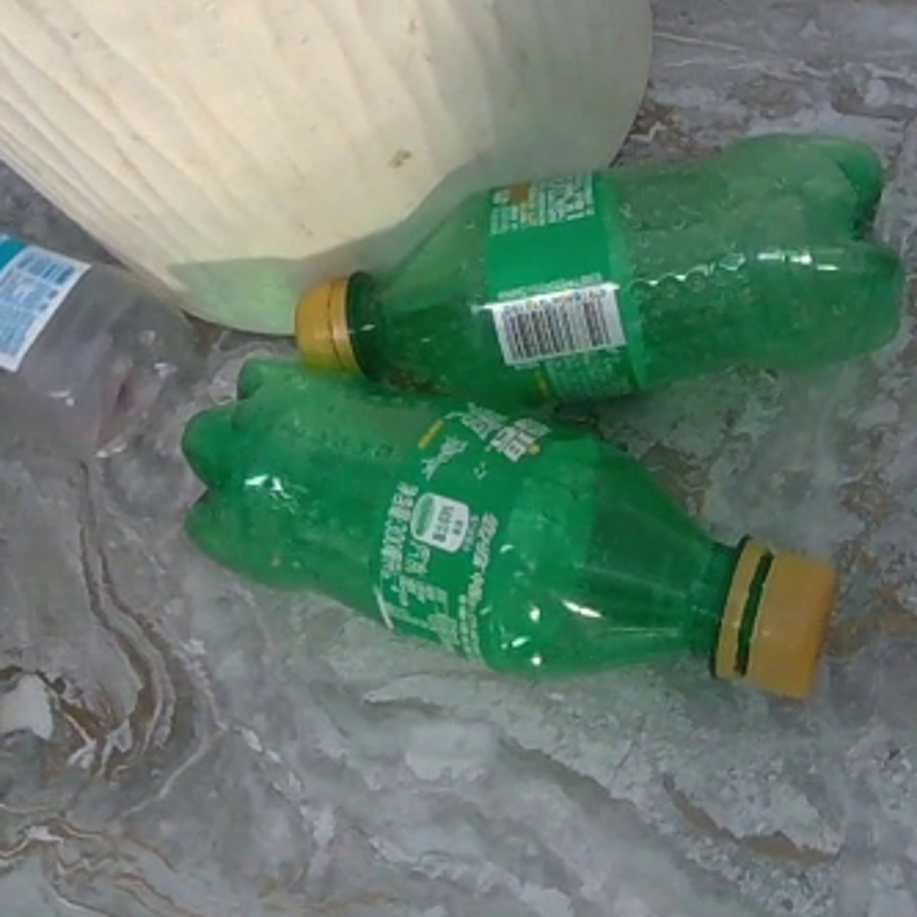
> In the direction the gripper is pointing, how far off is the green label located at column 557, row 254?
Still 7.1in.
> In the direction the gripper is pointing, how far off is the green bottle located at column 508, row 541?
Still 4.7in.
> I'm aiming for the green bottle located at column 508, row 541: left or right from here?
It's right for the green bottle located at column 508, row 541.
> quick check: the green label located at column 557, row 254 left or right of the tool tip
Right, no doubt.
